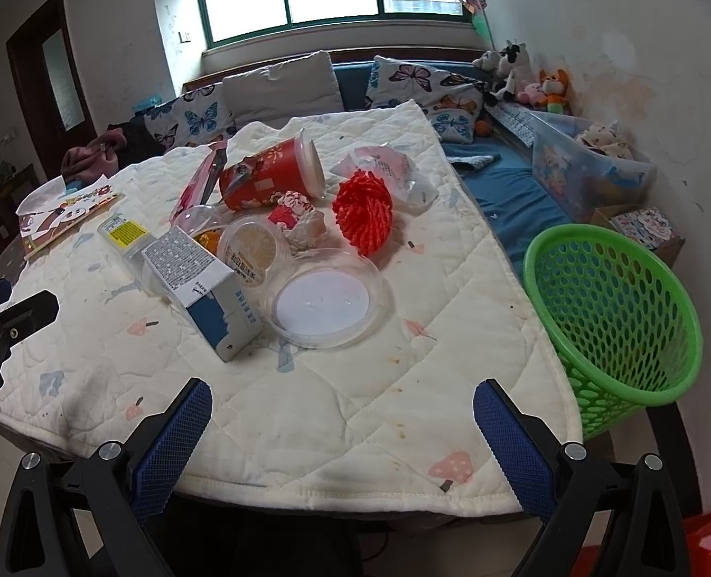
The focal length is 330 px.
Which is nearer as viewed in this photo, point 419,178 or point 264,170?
point 264,170

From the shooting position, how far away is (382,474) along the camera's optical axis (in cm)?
16.3

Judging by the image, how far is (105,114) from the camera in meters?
1.55

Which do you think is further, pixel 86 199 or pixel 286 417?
pixel 86 199

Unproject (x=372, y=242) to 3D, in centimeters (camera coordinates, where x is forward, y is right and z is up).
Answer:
(27.7, 1.5, 4.0)

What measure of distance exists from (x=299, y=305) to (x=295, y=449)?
120mm

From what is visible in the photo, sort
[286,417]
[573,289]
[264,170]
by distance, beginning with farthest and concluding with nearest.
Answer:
[573,289]
[264,170]
[286,417]

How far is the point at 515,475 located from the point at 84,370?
340mm

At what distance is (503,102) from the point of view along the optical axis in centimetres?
132.1

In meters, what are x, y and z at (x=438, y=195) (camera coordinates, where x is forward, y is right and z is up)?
(0.372, 0.100, 0.112)

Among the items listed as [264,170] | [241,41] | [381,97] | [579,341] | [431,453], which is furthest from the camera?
[241,41]

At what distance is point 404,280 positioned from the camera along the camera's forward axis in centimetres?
27.6

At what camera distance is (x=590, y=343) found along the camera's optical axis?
0.45 metres

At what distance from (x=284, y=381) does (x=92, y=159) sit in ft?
6.46

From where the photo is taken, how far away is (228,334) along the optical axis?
0.717ft

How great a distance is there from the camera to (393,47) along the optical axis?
5.259 ft

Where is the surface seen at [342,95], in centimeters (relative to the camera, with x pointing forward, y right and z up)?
(151.8, -6.0, 103.0)

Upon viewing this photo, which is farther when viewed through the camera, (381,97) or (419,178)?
(381,97)

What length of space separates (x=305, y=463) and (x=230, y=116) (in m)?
1.83

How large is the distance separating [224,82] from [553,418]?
1.93m

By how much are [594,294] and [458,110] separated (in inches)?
52.18

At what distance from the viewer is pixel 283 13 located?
179.1cm

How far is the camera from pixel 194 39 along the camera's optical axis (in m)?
1.69
